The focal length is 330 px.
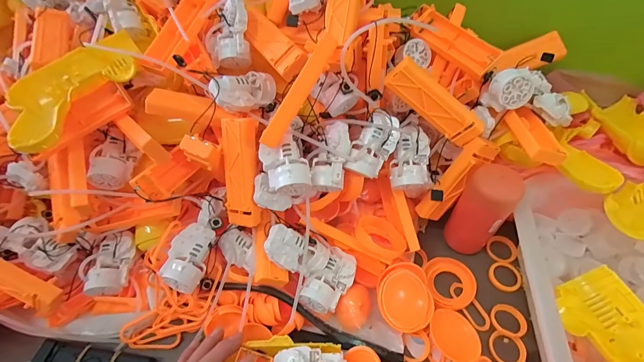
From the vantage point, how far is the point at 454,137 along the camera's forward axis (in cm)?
34.2

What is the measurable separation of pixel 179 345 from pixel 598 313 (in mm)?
413

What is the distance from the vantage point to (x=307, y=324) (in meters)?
0.347

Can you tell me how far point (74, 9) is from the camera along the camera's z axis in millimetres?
417

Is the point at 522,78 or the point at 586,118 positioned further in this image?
the point at 586,118

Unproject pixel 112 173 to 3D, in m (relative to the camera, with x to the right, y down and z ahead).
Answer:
(-0.218, -0.008, 0.339)

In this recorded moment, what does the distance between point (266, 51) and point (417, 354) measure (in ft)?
1.153

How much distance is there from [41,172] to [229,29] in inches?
10.37

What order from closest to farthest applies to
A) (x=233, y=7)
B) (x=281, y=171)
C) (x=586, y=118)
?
(x=281, y=171) < (x=233, y=7) < (x=586, y=118)

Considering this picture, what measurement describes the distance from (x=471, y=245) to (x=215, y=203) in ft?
1.010

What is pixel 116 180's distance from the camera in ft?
1.133

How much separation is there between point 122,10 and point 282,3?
0.674 ft

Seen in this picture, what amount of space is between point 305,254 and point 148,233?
188mm

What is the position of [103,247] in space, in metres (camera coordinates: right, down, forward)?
(-0.245, 0.074, 0.364)

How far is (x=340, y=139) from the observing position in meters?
0.325

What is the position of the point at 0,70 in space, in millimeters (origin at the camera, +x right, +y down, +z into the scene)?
(-370, -128, 375)

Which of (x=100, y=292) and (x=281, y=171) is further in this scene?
(x=100, y=292)

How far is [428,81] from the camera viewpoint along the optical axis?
12.28 inches

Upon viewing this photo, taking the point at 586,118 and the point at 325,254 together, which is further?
the point at 586,118

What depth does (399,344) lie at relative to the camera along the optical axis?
330 millimetres

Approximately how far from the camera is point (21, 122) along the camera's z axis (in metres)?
0.296

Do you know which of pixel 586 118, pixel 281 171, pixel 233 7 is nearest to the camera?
pixel 281 171

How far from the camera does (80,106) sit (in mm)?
326
